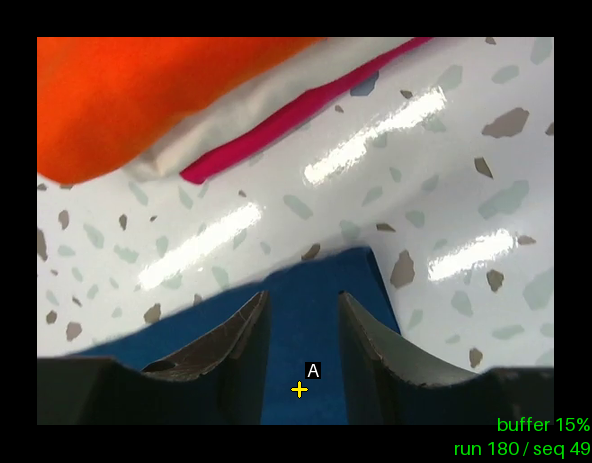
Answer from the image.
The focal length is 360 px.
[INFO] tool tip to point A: 11.2cm
